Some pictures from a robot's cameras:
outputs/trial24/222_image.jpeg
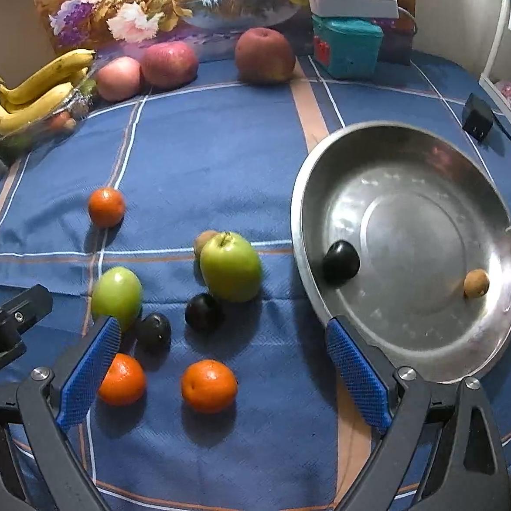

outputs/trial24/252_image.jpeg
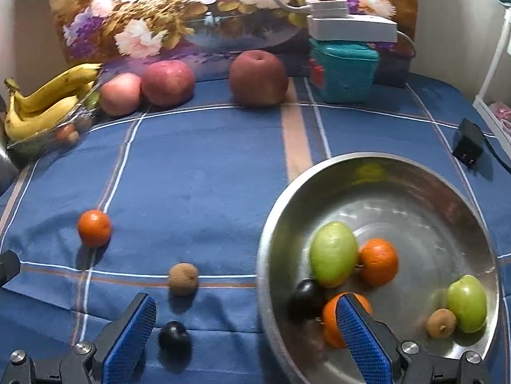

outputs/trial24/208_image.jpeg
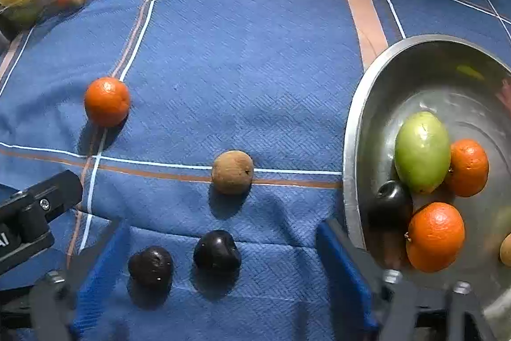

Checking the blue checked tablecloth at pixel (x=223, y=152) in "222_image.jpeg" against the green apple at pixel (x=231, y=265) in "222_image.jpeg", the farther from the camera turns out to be the blue checked tablecloth.
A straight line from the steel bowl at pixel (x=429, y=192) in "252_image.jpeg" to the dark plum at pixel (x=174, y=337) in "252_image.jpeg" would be 10.5 inches long.
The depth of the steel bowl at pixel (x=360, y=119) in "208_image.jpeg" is 5.3 inches.
